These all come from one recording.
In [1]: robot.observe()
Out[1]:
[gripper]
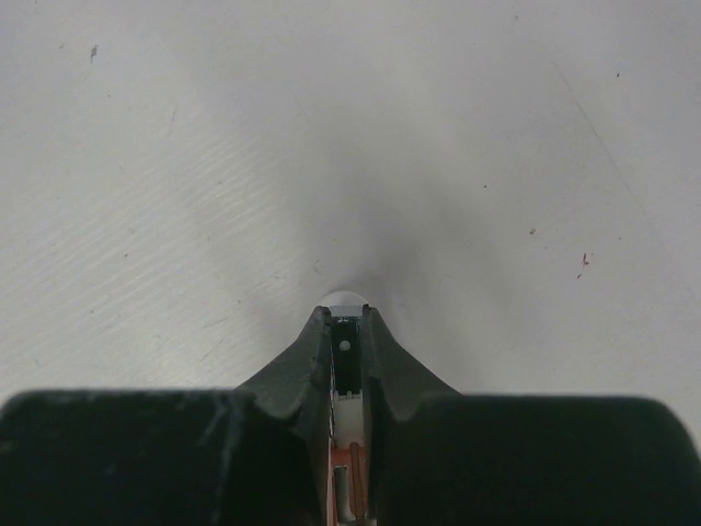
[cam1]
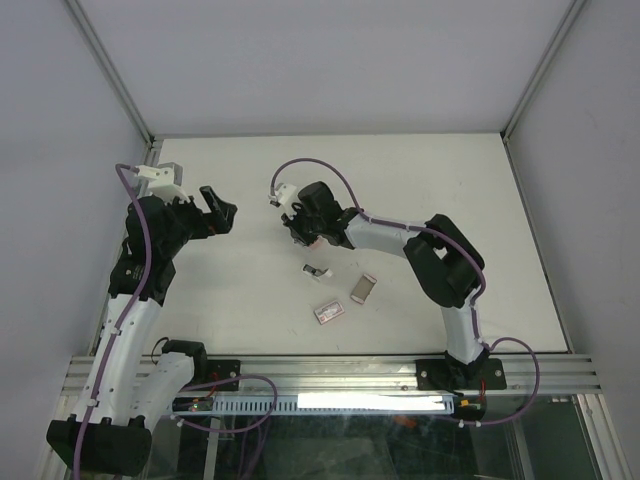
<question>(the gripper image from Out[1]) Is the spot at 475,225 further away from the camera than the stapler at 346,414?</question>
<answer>Yep.</answer>
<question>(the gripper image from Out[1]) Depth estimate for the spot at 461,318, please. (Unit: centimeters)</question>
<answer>It's roughly 19.0 cm from the lens.</answer>
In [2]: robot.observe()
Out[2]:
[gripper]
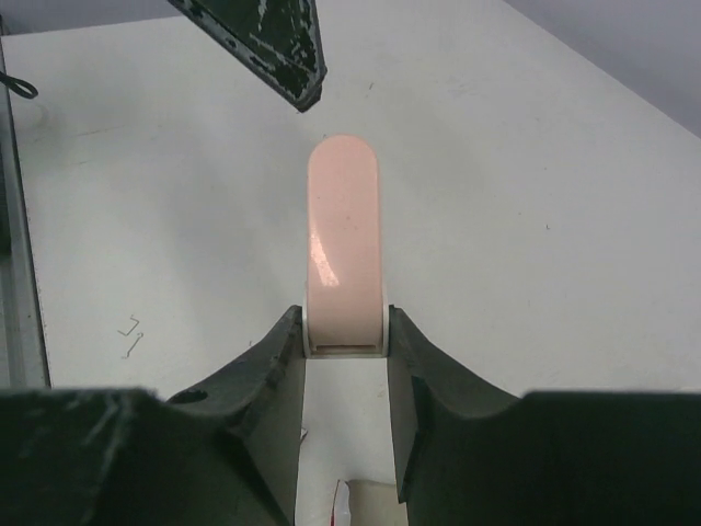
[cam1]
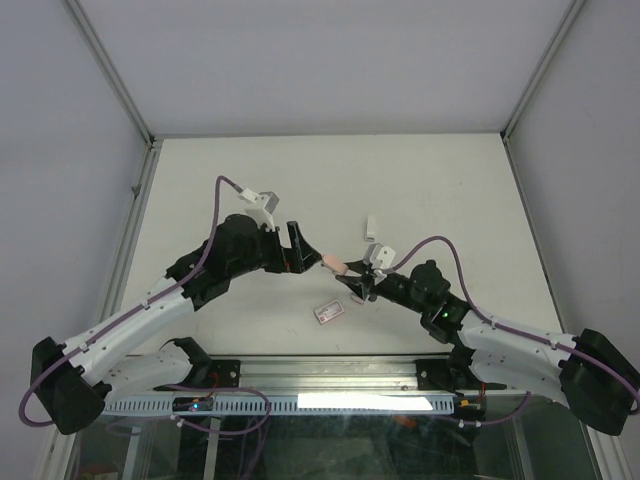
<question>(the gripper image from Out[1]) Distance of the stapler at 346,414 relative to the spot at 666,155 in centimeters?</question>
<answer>They're about 18.4 cm apart.</answer>
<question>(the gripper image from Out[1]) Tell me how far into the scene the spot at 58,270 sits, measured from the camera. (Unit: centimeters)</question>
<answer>It's roughly 18.3 cm from the lens.</answer>
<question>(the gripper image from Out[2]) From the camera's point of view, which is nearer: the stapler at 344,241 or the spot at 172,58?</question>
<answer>Closer: the stapler at 344,241</answer>
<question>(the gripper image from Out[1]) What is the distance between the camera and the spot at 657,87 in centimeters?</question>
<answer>About 19.3 cm.</answer>
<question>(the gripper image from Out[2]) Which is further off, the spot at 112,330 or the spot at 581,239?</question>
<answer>the spot at 581,239</answer>
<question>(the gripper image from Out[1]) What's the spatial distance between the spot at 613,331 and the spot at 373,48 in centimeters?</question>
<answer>roughly 16.8 cm</answer>
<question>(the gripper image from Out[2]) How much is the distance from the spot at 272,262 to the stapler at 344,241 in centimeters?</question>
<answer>I'd say 22.5 cm.</answer>
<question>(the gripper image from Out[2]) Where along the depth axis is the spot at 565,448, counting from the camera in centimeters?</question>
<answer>About 3.2 cm from the camera.</answer>
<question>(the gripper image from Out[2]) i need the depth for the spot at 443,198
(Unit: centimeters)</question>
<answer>Somewhere near 40.3 cm.</answer>
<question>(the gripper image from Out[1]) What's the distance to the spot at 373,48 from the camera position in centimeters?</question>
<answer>The depth is 18.8 cm.</answer>
